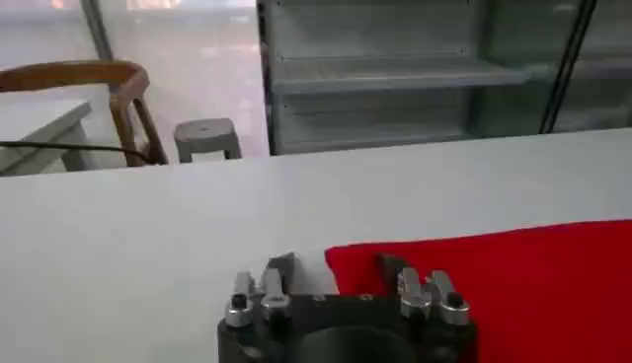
the chair @ (120, 72) depth estimate: 127.7 centimetres
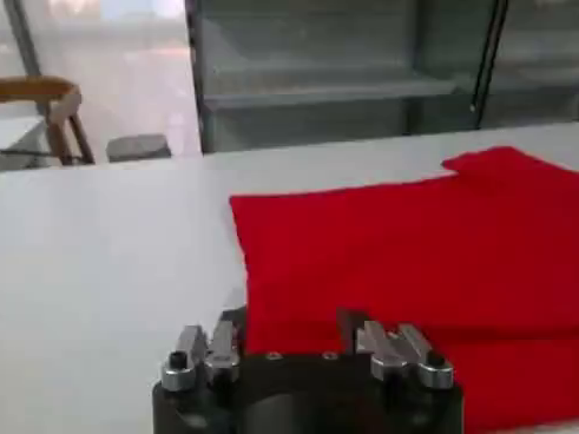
the red T-shirt @ (447, 255) depth estimate: 39.1 centimetres
